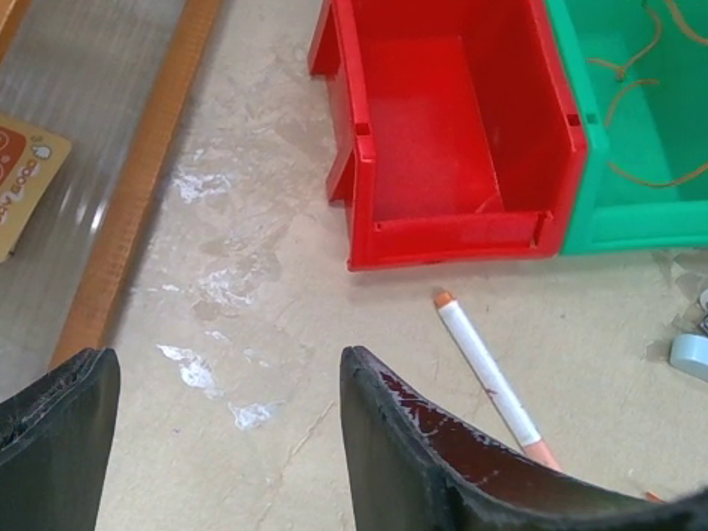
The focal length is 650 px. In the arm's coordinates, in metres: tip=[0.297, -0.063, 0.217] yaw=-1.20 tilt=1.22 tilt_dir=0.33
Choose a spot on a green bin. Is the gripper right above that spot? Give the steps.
Green bin: at (687, 115)
Where the gripper would land: (203, 447)
Error right in the picture ≈ 0.295 m
Error up in the picture ≈ 0.198 m
Picture right, in the arm's axes = (cos(yaw), sin(yaw)) = (cos(-1.20), sin(-1.20)) = (0.362, -0.932)
Picture up, in the arm's axes = (-sin(yaw), cos(yaw)) = (0.932, 0.362)
Move = error right × picture right + error up × picture up = 0.295 × (0.362, -0.932) + 0.198 × (0.932, 0.362) = (0.291, -0.203) m
Target = tip + move = (0.297, -0.063) + (0.291, -0.203) = (0.588, -0.266) m
Distance to move = √(0.291² + (-0.203)²) = 0.355 m
Lined up (within 0.02 m)? 0.355 ≥ 0.02, so no
